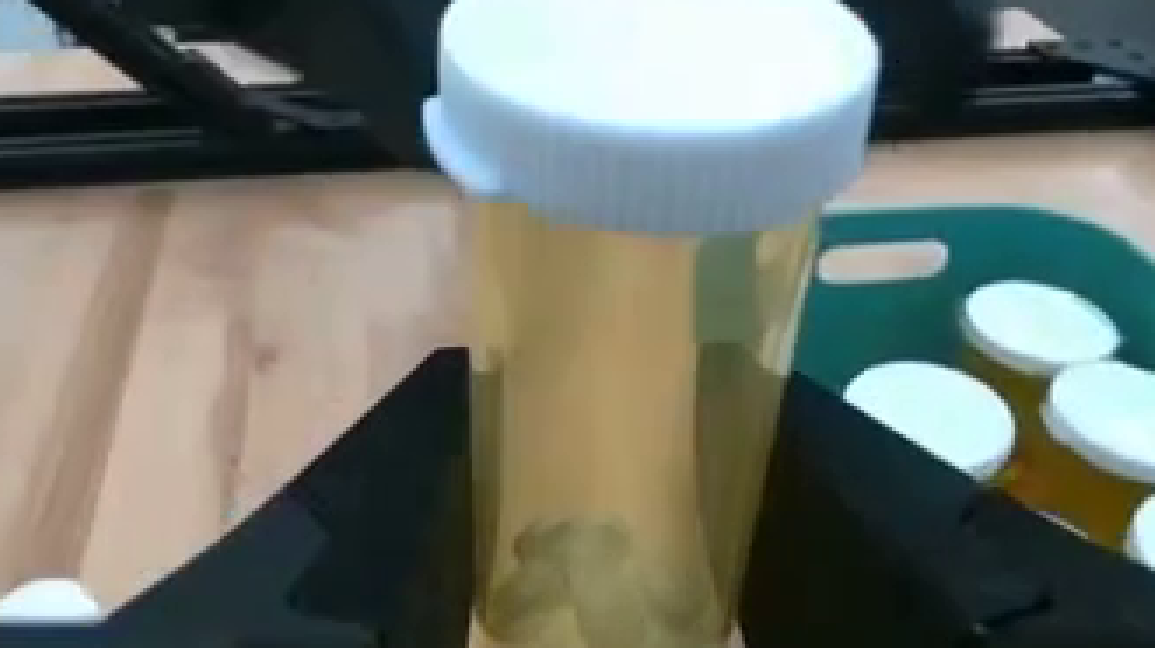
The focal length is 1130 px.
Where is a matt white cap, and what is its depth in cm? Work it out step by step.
Location: (936, 404)
Edges: (875, 368), (1009, 450)
Size in the image = √((1009 − 875)² + (450 − 368)²) = 157 px
Physical size ≈ 4.2 cm
Distance = focal length × physical size / size in the image = 1130 × 4.2 / 157 = 30.2 cm
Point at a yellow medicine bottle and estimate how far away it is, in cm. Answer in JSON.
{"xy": [649, 113], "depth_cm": 5.9}
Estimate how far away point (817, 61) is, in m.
0.07
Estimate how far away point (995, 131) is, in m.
0.62
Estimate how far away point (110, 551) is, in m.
0.36
